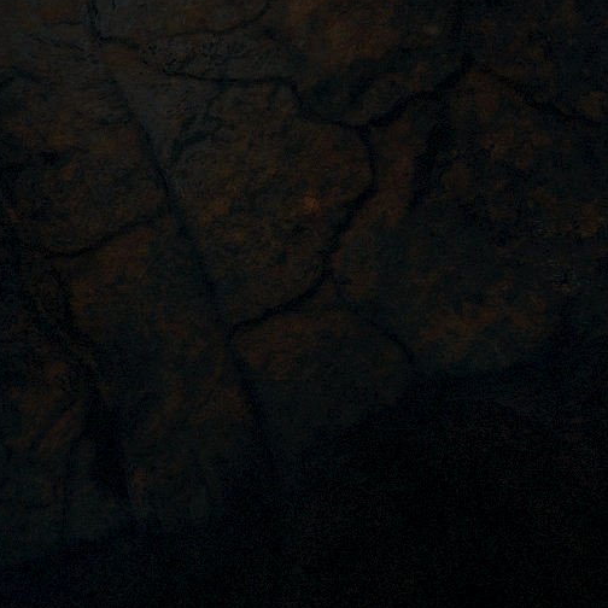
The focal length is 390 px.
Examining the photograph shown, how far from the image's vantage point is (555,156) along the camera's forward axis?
347 centimetres

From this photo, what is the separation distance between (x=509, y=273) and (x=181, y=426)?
3174mm

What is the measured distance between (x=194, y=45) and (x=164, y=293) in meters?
2.16

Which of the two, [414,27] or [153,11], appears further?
[414,27]

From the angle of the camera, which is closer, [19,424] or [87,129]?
[87,129]

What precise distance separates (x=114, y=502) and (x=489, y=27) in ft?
17.5

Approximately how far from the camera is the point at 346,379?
314 cm

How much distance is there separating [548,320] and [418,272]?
1142 millimetres

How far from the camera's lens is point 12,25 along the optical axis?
2822 millimetres

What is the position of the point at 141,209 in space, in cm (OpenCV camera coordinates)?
(-150, -88, 345)

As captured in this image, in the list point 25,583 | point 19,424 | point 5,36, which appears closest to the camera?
point 5,36

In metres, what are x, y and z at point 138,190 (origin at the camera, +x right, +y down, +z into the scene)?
(-1.54, -1.06, 3.43)

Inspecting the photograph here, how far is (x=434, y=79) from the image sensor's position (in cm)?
352

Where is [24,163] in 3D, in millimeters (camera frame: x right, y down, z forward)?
(-2465, -1239, 3206)

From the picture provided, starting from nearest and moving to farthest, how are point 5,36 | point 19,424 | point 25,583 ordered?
point 5,36 → point 25,583 → point 19,424

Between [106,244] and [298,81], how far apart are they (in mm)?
2251

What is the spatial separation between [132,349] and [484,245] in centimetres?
340

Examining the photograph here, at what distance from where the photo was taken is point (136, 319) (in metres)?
3.45

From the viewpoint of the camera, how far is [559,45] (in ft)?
12.2

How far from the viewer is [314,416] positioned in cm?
307

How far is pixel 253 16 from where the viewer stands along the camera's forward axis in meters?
3.10

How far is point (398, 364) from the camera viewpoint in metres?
3.26
